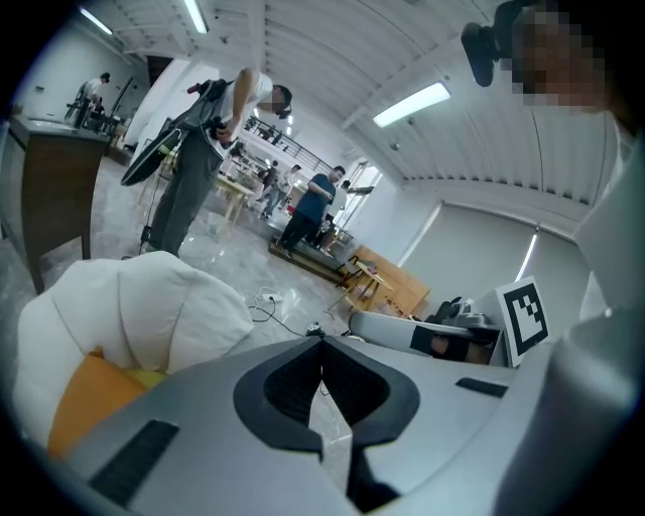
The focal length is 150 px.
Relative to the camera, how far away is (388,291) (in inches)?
90.45

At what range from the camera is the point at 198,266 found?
1155 millimetres

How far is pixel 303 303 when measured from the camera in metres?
1.73

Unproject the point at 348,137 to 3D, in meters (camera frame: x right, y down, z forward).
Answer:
(0.533, -2.362, 2.486)

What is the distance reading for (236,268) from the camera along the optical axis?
1.52 metres

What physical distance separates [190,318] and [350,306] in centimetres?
229.1

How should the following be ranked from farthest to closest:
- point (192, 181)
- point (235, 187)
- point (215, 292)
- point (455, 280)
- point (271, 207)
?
point (271, 207) → point (455, 280) → point (235, 187) → point (192, 181) → point (215, 292)

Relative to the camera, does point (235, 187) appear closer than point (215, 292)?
No

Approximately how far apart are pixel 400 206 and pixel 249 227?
10.614ft

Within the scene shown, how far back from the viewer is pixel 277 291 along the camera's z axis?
5.264 ft

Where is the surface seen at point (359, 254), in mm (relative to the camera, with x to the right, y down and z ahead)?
(886, -98, 3444)

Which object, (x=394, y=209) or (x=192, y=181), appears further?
(x=394, y=209)

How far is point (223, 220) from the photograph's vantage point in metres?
1.76

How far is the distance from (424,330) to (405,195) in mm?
3778

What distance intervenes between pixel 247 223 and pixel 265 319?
7.362 feet

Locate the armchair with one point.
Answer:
(130,302)

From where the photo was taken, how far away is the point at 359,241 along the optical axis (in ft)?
12.51

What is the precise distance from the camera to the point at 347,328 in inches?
70.47
